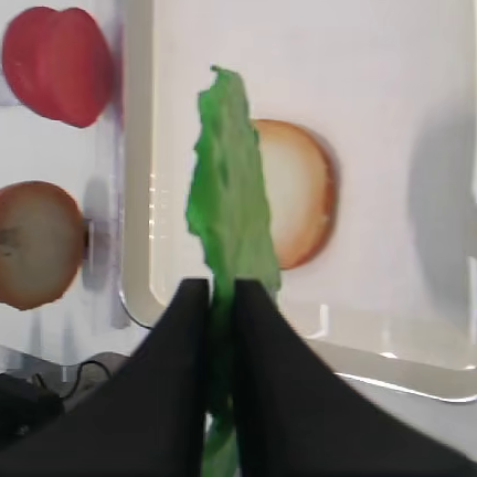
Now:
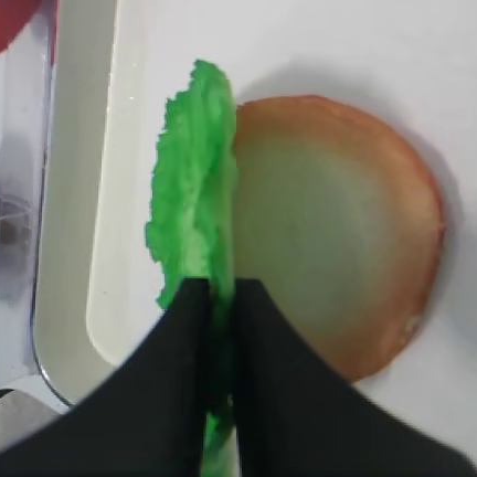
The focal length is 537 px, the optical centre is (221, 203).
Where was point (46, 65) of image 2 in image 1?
[114, 133]
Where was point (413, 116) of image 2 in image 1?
[311, 120]
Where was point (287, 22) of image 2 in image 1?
[245, 86]
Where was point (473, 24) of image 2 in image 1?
[329, 73]
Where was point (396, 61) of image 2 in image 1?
[299, 95]
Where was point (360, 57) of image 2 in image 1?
[282, 97]
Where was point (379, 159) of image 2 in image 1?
[295, 141]
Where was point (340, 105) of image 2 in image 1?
[275, 120]
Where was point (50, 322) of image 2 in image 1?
[128, 283]
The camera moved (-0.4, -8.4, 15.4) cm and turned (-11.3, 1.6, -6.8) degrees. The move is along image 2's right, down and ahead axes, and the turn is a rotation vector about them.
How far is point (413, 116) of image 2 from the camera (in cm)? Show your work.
Same point in image 1: (311, 120)
Lens distortion: small
With the camera's turn undone = (311, 120) rotated by (11.3, -1.6, 6.8) degrees = (316, 19)
Parallax in x = 316 - 413 = -97 px
Pixels from centre = 316 - 221 = 95 px
Depth = (focal length × move right - pixels from centre × move ahead) / parallax = (537 × (-0.4) - 95 × 15.4) / (-97) = (-214.8 - 1463) / (-97) = -1677.8 / (-97) = 17.3 cm
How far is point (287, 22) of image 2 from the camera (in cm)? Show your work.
Same point in image 1: (245, 86)
Lens distortion: small
With the camera's turn undone = (245, 86) rotated by (11.3, -1.6, 6.8) degrees = (252, -28)
Parallax in y = -28 - 22 = -50 px
Pixels from centre = -28 - 203 = -231 px
Depth = (focal length × move down - pixels from centre × move ahead) / parallax = (537 × (-8.4) - (-231) × 15.4) / (-50) = (-4510.8 - (-3557.4)) / (-50) = -953.4 / (-50) = 19.1 cm
